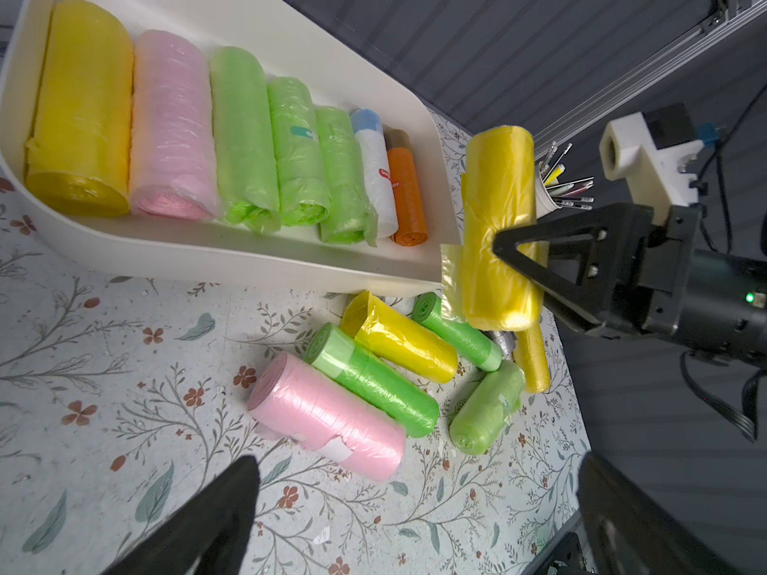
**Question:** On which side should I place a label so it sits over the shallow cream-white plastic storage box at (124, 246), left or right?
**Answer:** left

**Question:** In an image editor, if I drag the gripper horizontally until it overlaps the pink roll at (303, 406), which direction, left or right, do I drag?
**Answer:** left

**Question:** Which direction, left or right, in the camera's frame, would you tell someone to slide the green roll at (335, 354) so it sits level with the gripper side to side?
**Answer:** right

